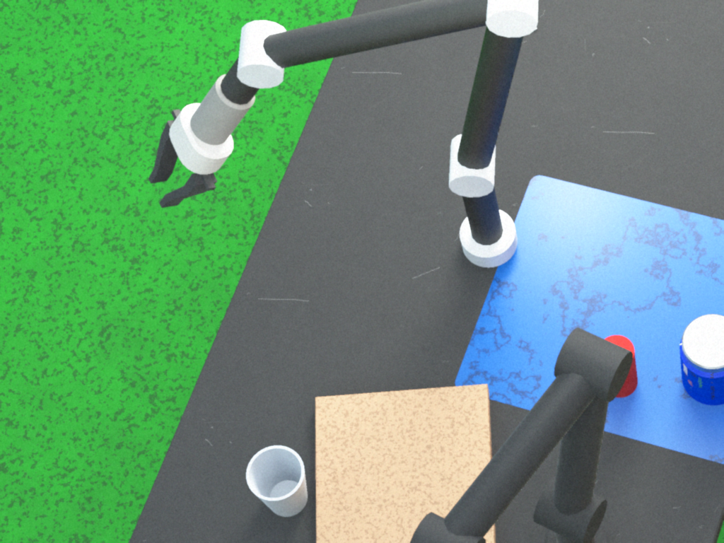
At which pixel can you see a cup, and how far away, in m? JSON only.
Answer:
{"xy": [278, 480], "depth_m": 2.694}

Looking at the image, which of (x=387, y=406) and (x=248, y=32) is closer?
(x=248, y=32)

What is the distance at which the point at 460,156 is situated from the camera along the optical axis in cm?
259.1

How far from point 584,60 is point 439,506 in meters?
0.633

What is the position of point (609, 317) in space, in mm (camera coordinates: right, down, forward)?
(298, 56, 2732)

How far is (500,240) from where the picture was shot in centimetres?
276.3

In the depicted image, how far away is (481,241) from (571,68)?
291 millimetres

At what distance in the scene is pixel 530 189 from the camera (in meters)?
2.828

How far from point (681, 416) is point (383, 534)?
375mm

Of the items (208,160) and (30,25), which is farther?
(30,25)

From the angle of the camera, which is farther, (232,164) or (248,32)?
(232,164)

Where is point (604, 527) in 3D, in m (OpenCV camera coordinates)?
(0.276, 0.291, 2.581)

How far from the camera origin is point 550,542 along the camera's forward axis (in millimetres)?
2579

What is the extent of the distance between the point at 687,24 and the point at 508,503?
851mm

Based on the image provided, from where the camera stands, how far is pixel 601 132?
284.9 centimetres

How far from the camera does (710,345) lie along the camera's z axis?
2582 mm

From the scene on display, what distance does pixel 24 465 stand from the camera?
3715 mm

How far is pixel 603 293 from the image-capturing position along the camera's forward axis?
2748 mm
